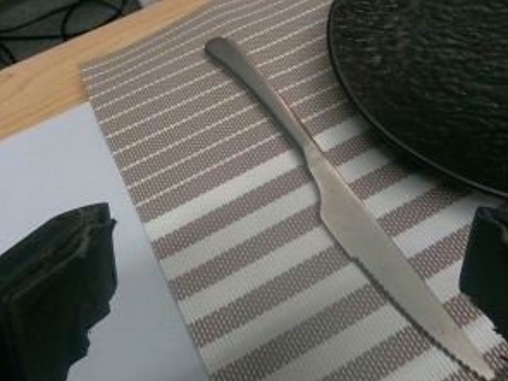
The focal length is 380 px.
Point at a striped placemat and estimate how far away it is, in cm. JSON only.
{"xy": [310, 347], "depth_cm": 15.4}
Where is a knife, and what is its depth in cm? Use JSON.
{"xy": [364, 238], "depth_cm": 17.1}
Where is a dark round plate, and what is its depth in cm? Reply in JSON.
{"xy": [479, 80], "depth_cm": 19.5}
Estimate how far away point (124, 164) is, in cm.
20.7
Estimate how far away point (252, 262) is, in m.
0.173
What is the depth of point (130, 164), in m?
0.206
